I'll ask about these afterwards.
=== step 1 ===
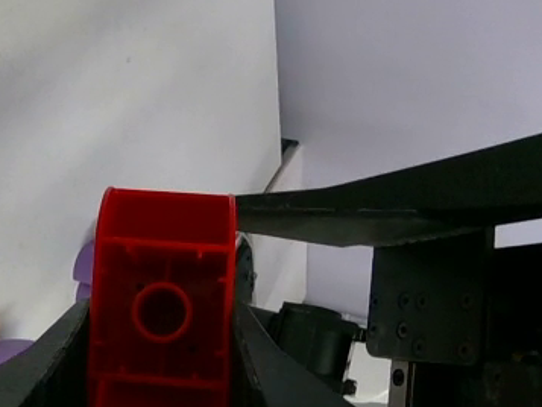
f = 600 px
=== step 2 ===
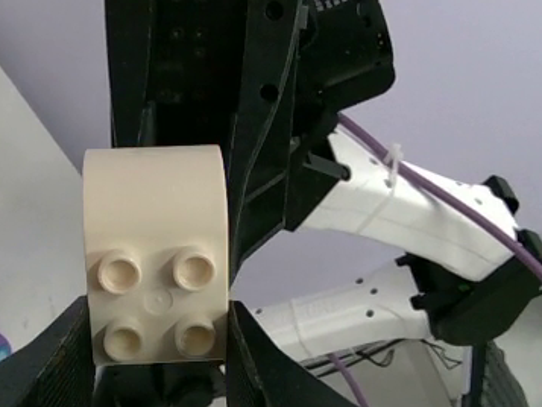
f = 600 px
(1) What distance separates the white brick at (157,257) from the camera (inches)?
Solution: around 5.1 in
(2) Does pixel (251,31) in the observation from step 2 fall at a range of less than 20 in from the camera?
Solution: yes
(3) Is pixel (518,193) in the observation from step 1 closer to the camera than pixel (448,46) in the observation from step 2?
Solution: yes
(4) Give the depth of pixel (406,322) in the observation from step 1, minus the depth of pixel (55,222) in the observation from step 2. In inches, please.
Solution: -18.7 in
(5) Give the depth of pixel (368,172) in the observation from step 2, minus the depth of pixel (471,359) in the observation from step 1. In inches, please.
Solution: 9.5 in
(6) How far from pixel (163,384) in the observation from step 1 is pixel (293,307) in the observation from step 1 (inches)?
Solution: around 16.9 in
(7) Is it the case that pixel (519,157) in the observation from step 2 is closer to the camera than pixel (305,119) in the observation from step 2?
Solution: no
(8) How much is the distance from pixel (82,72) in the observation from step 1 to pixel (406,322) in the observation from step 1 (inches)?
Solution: around 9.6 in
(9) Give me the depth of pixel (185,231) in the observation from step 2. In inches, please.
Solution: around 5.1 in
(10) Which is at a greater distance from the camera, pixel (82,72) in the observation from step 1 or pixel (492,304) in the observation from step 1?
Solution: pixel (82,72) in the observation from step 1
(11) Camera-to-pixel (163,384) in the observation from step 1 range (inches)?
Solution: around 4.9 in
